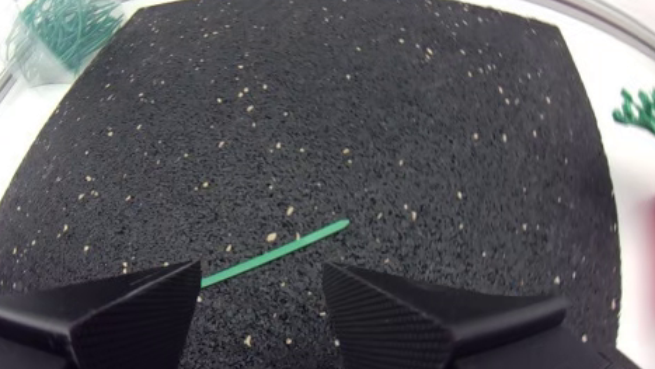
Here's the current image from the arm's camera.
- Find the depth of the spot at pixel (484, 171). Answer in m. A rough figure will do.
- 0.20 meters
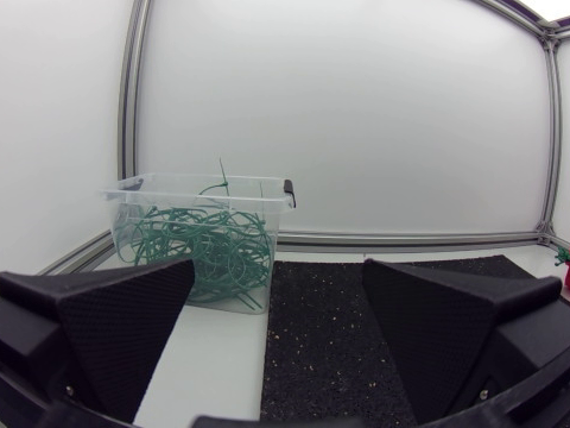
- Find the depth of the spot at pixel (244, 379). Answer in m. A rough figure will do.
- 0.25 meters
